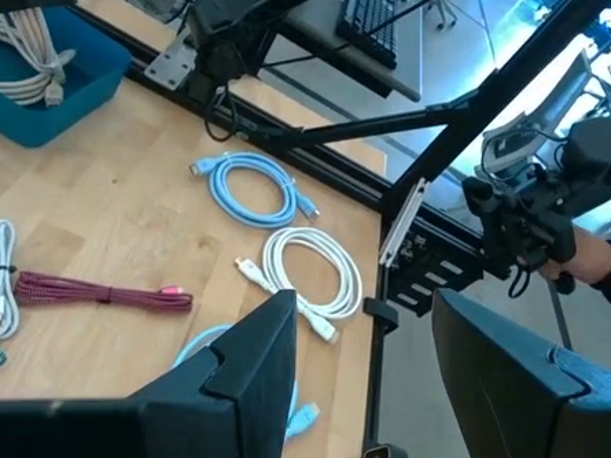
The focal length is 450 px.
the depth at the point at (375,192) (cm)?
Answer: Its depth is about 79.0 cm.
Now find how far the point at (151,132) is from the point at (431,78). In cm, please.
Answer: It's about 313.9 cm.
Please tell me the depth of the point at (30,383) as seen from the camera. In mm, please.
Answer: Estimated at 396 mm.
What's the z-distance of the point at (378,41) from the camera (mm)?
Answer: Somewhere near 976 mm.
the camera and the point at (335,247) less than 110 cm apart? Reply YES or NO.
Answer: YES
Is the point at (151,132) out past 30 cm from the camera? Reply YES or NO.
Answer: YES
